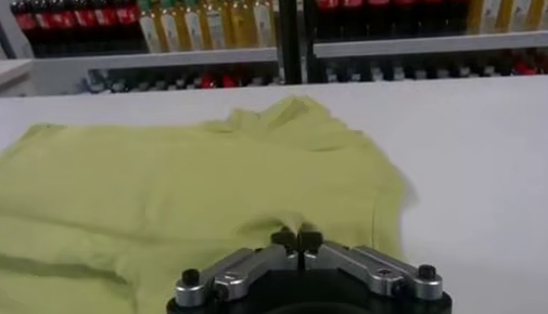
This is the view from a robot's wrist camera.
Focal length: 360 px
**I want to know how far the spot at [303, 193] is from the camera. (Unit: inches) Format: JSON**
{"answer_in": 14.4}

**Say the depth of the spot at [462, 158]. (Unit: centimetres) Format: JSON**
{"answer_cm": 38.7}

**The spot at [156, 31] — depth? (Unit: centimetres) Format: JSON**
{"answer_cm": 113.1}

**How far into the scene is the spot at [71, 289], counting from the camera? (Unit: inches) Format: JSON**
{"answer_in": 11.6}

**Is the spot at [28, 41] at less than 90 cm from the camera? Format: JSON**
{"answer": false}

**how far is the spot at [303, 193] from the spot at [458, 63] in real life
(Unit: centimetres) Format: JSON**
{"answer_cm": 107.1}

